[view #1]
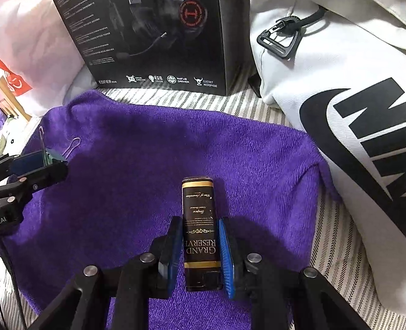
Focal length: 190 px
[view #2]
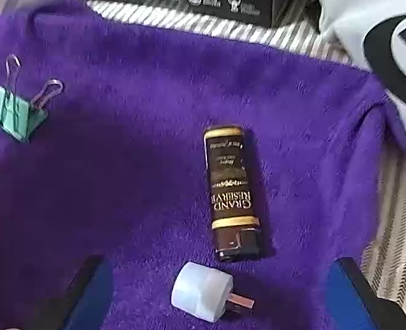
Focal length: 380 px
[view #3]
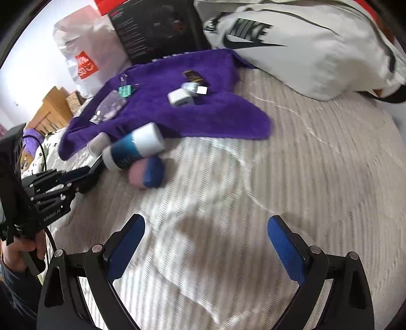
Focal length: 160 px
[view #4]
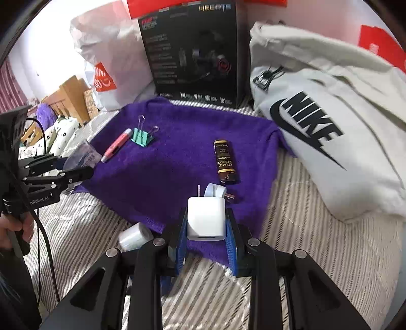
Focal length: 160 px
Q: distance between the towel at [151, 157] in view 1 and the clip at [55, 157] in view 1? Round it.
4 inches
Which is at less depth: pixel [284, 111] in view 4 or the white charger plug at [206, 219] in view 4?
the white charger plug at [206, 219] in view 4
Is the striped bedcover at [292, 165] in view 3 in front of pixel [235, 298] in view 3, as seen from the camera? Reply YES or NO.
NO
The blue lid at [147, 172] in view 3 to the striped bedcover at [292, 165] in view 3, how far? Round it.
6 inches
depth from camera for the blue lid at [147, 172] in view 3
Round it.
6 inches
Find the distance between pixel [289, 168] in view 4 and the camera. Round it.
9 inches
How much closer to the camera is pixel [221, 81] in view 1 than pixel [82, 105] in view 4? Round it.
17 inches
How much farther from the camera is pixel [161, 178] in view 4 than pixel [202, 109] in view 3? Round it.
3 inches
